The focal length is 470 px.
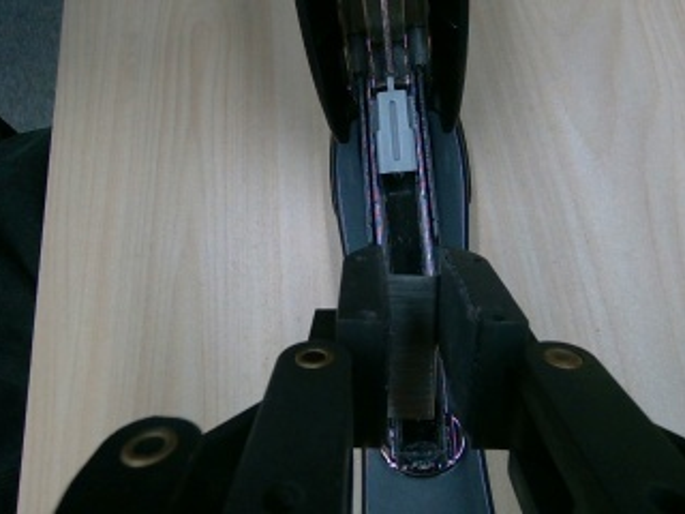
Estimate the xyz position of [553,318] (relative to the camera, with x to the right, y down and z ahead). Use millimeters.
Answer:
(78, 23, 167)

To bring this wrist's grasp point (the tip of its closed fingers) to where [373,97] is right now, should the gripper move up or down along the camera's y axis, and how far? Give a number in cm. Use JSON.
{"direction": "up", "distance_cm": 5.9}

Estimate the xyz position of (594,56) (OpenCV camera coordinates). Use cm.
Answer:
(10.6, -8.4, 18.8)

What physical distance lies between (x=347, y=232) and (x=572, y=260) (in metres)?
0.09

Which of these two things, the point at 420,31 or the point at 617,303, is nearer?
the point at 420,31

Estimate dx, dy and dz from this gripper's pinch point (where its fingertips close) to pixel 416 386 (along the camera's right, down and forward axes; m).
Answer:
(0.001, 0.024, -0.004)

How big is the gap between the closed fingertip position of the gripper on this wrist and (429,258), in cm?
2.7

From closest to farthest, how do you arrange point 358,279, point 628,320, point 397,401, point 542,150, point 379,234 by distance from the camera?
point 358,279 < point 397,401 < point 379,234 < point 628,320 < point 542,150

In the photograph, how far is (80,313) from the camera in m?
0.20

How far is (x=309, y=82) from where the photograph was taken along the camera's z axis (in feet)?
0.68

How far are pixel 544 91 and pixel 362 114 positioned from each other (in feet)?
0.29

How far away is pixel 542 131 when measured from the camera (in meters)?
0.18

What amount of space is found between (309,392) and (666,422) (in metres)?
0.15

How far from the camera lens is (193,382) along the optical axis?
18.4 centimetres

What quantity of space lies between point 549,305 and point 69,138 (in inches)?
8.72

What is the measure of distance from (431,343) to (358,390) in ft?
0.10

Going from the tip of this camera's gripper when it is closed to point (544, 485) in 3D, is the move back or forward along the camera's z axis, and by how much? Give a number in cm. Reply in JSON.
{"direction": "back", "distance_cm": 5.1}

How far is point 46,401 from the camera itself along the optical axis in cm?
19.3

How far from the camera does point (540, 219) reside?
0.18 meters

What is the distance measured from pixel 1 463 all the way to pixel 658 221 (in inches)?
10.94

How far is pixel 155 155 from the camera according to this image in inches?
8.33

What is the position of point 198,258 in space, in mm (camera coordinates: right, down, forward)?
(-59, 0, 196)

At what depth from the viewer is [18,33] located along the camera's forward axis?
114.1cm

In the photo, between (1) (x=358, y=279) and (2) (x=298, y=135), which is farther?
(2) (x=298, y=135)

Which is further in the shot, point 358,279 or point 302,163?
point 302,163

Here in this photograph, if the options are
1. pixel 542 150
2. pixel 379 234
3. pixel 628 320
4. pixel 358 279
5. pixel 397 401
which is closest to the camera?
pixel 358 279

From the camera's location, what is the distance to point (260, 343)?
0.18m
